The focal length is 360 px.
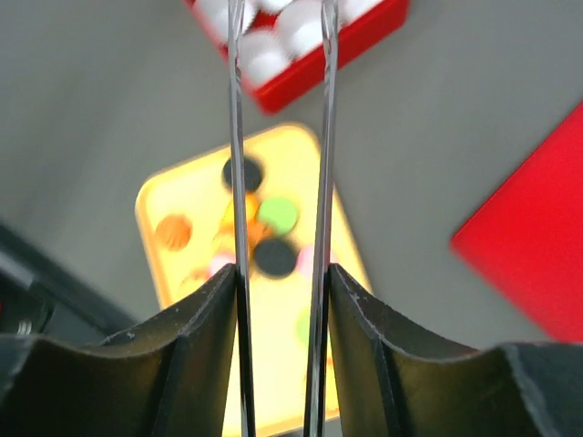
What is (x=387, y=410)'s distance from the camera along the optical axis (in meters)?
0.06

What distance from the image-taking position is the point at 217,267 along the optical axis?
1.259 ft

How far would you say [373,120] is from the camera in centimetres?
39.6

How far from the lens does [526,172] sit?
1.189ft

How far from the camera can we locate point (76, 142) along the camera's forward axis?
0.45m

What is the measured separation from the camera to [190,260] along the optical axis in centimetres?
40.9

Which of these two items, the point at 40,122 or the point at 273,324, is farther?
the point at 40,122

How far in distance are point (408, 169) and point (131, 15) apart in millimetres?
406

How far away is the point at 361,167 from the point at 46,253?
0.40 m

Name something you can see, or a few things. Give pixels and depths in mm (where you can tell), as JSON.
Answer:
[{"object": "tweezers", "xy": [238, 182]}, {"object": "blurred tray", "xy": [173, 196], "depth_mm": 421}]

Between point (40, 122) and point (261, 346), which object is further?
point (40, 122)

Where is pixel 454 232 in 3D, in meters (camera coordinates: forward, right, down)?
(0.370, 0.169, 0.011)

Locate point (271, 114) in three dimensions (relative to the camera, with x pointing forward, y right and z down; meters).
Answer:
(0.411, -0.024, -0.124)

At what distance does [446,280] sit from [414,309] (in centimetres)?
4.4

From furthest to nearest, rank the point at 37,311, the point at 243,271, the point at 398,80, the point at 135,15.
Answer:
the point at 135,15 → the point at 37,311 → the point at 398,80 → the point at 243,271

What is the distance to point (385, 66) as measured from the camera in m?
0.40

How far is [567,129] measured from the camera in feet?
1.18

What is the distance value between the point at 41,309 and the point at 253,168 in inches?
12.34
